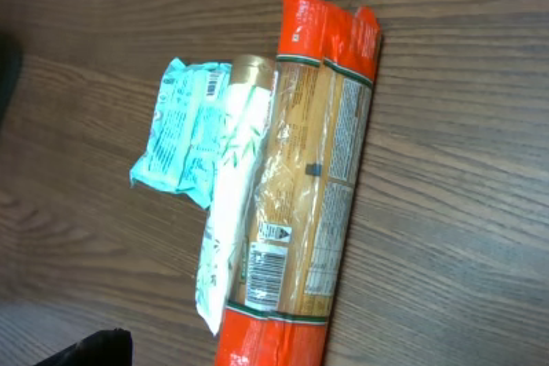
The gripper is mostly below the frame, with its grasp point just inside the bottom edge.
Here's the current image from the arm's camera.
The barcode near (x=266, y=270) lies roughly 218 mm from the fingertips.
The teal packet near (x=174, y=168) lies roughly 325 mm from the fingertips.
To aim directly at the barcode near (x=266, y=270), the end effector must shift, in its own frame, down.
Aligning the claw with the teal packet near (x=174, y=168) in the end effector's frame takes 146 mm left and 69 mm down.
